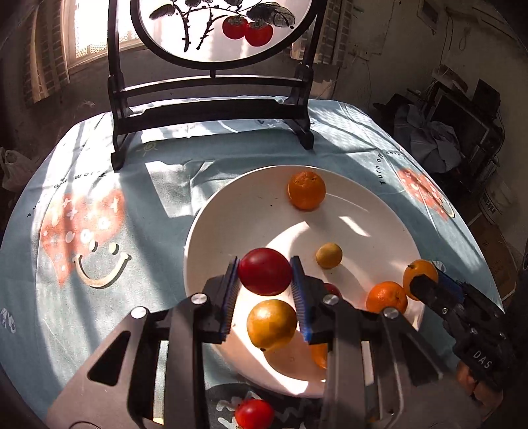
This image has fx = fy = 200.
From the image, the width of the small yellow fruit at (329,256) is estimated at 0.027 m.
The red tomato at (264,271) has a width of 0.029 m.
